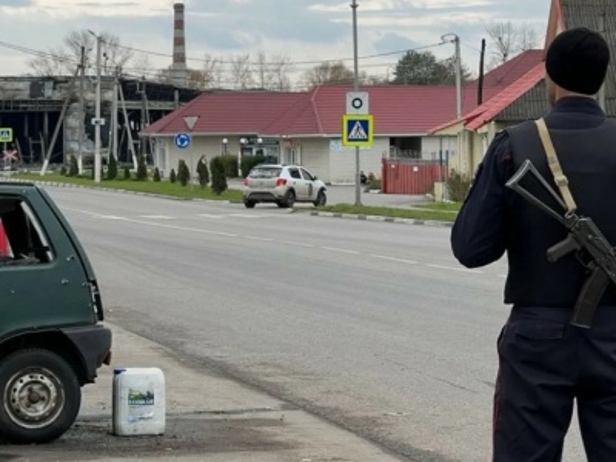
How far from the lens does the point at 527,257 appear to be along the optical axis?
5.02 meters

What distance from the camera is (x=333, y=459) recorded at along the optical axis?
8.88m

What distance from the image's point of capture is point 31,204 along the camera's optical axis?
9.37 metres

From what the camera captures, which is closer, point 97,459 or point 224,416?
point 97,459

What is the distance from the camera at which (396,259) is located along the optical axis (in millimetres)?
26760

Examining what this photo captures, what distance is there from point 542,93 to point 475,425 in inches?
2077

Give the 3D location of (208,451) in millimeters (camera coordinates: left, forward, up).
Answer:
(539, 9044, -1199)

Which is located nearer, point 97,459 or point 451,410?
point 97,459

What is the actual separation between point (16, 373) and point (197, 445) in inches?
42.5

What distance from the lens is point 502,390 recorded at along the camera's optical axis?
503 centimetres

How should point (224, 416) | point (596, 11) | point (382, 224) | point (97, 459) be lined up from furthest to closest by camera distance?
1. point (596, 11)
2. point (382, 224)
3. point (224, 416)
4. point (97, 459)

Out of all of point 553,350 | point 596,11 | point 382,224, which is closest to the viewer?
point 553,350

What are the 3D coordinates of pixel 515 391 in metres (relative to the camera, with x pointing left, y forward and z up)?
(-0.62, 4.96, -0.48)

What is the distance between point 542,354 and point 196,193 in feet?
208

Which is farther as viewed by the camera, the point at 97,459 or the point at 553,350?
the point at 97,459

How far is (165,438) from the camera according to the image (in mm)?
9534

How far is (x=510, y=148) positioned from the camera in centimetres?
504

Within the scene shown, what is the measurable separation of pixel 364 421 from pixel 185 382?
87.5 inches

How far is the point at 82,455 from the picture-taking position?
8.91 metres

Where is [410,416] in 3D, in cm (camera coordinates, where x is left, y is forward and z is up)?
(-65, 1065, -118)

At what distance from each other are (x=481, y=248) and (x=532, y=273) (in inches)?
6.7

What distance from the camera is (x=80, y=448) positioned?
912 centimetres

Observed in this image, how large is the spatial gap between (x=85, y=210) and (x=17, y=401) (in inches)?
1669
